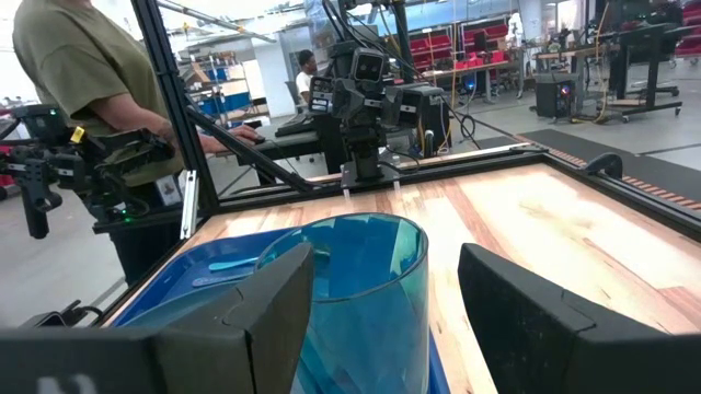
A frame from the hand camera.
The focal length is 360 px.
1. Which is at a greater distance from the camera, the point at 450,230 or the point at 472,340?
A) the point at 450,230 B) the point at 472,340
A
2. Which is at a greater distance from the camera, the point at 613,68 or the point at 356,362?
A) the point at 356,362 B) the point at 613,68
B
3. Which is at a greater distance from the camera, the point at 67,251 or the point at 623,69?
A) the point at 67,251 B) the point at 623,69
B
4. I'm checking: the point at 609,29 further than 2 metres from the camera?
A) Yes B) No
A
5. What distance separates the point at 613,68 from the point at 472,340?
A) 3.64 metres B) 5.42 metres
B
